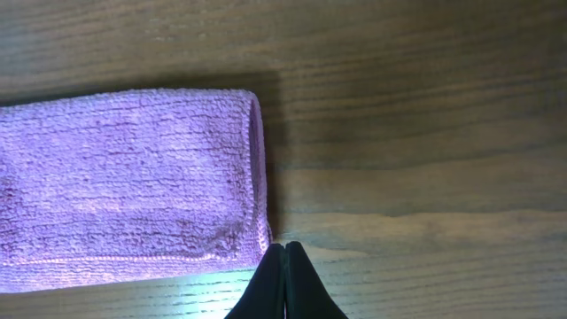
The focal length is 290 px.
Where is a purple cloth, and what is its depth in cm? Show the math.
Location: (133, 165)
Opposite edges: (119, 92), (138, 279)
Size in pixels = sqrt((138 - 119)^2 + (279 - 92)^2) = 188 px
Real size: about 10.0 cm
Distance = focal length * real size / size in pixels = 290 * 10.0 / 188 = 15.4 cm
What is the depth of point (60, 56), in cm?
18.4
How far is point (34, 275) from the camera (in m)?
0.158
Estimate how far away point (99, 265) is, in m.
0.151
